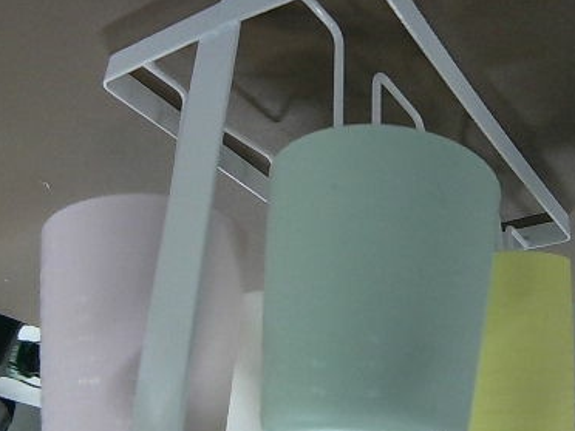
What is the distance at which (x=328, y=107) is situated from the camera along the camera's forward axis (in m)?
0.330

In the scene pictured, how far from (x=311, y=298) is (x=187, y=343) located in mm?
41

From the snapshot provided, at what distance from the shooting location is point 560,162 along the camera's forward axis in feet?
1.144

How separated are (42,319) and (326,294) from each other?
0.118 metres

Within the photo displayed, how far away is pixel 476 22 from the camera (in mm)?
271

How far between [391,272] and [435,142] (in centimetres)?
4.1

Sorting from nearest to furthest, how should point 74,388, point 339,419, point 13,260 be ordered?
point 339,419 < point 74,388 < point 13,260

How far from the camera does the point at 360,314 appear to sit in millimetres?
188

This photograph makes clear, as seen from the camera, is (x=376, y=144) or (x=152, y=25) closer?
(x=376, y=144)

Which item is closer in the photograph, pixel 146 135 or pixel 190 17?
pixel 190 17

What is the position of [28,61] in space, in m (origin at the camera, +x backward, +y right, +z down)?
(-0.324, -0.112, -0.067)

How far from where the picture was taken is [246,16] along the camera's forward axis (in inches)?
10.39

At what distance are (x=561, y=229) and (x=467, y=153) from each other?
212 millimetres

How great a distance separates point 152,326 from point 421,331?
0.270ft

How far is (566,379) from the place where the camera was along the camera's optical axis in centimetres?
25.4

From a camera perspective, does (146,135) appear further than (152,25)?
Yes

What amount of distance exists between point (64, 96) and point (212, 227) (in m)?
0.126

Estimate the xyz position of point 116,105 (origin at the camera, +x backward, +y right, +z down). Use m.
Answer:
(-0.346, -0.079, -0.052)

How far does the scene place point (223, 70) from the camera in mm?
259

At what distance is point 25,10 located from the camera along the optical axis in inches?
11.62

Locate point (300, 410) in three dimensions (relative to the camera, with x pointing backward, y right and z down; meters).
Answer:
(-0.186, 0.004, 0.050)

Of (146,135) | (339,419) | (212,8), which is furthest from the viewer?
(146,135)

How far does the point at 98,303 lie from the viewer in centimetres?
24.5
